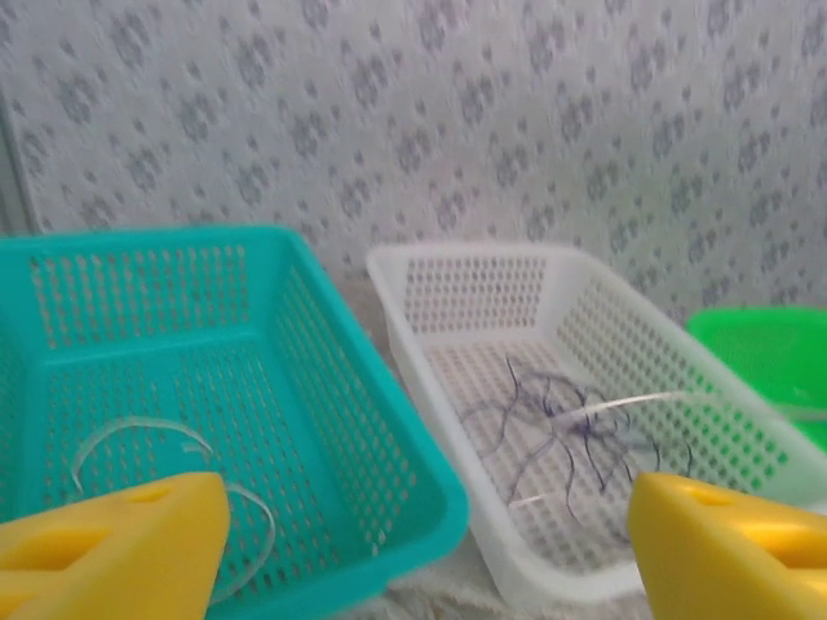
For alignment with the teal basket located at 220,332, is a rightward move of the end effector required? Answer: Nope.
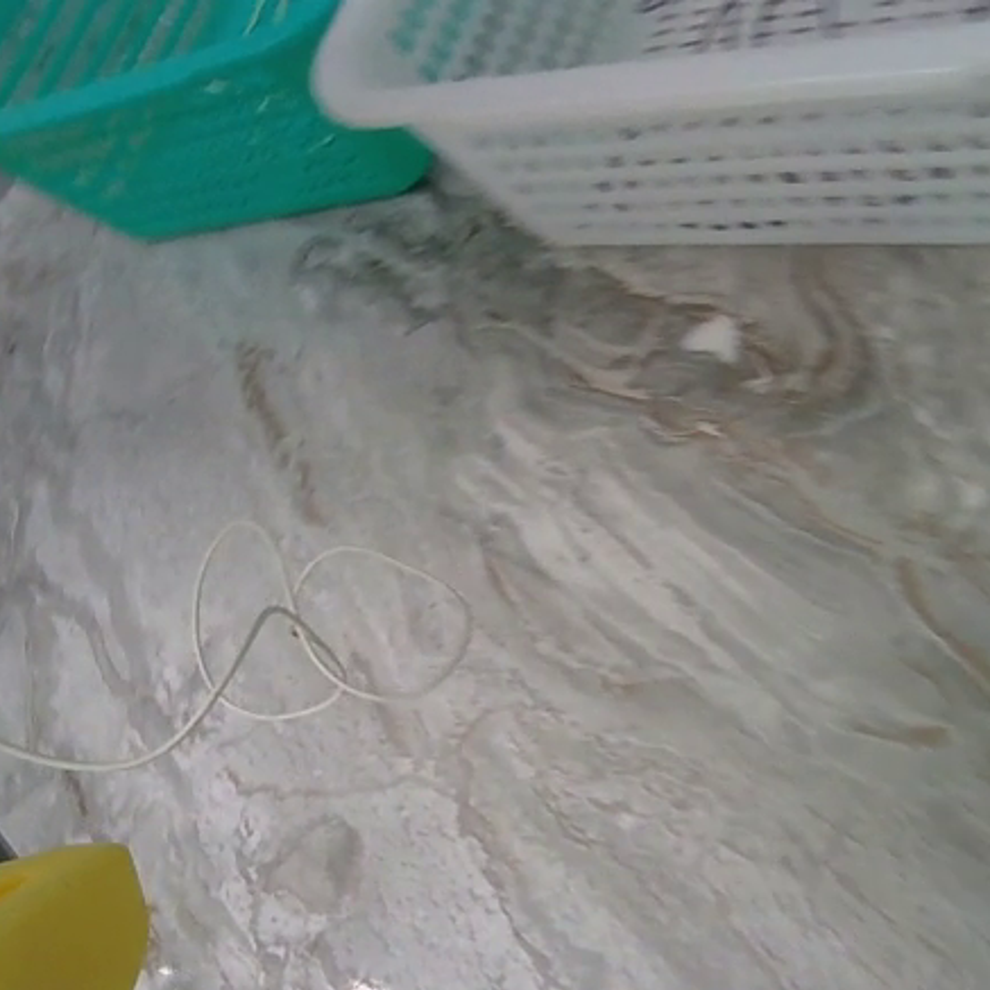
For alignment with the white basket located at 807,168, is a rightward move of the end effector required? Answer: Yep.
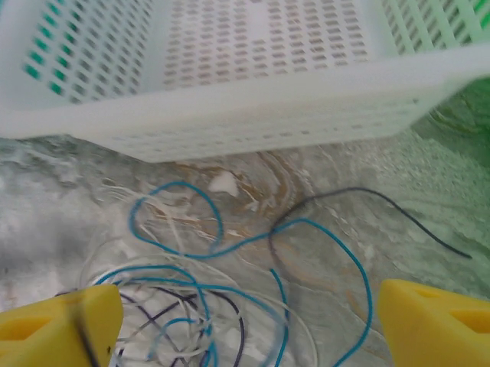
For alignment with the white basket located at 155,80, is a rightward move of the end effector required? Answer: Nope.
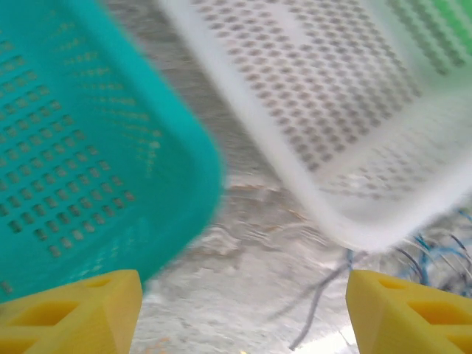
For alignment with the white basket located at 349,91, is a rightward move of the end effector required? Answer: Yep.
